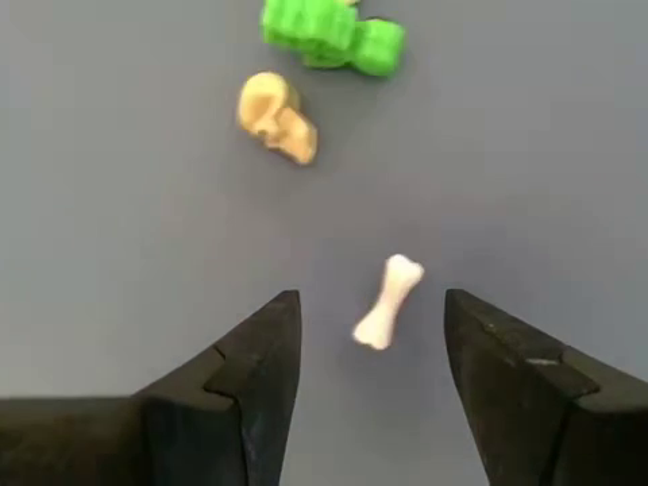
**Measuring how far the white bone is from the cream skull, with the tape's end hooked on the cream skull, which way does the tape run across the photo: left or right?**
right

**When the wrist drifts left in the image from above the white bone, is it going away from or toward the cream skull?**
toward

